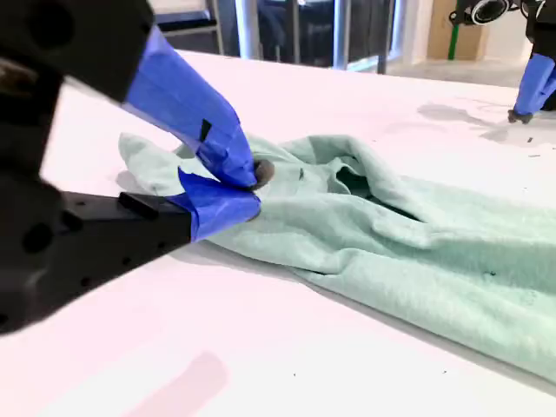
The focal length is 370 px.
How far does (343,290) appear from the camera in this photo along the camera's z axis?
151 millimetres

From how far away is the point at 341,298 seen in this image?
0.501 feet
